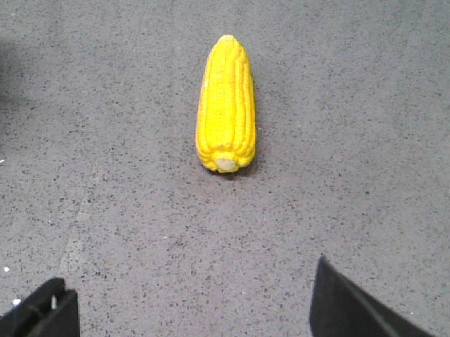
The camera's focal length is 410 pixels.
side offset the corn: right: 2.8 centimetres
